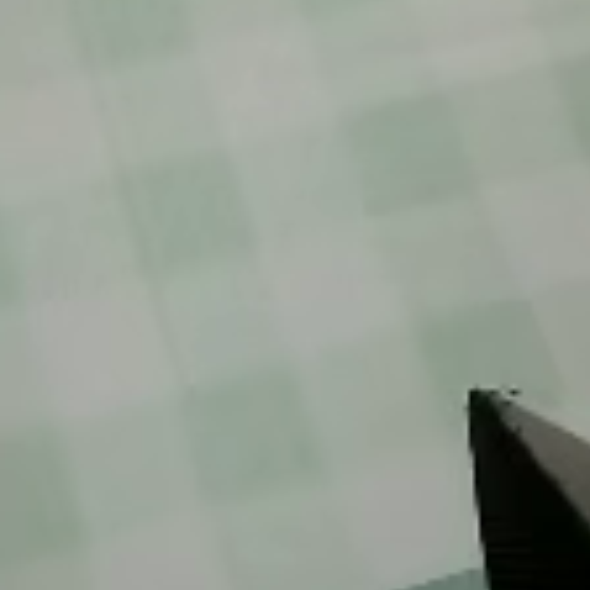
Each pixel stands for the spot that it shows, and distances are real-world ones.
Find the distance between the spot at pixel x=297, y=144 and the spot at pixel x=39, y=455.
5.2 in
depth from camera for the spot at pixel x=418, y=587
It's 15.4 in away.
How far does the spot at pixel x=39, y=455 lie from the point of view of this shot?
The camera is 15.4 in from the spot at pixel x=39, y=455.
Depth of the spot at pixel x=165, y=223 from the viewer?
16.3 in or so.
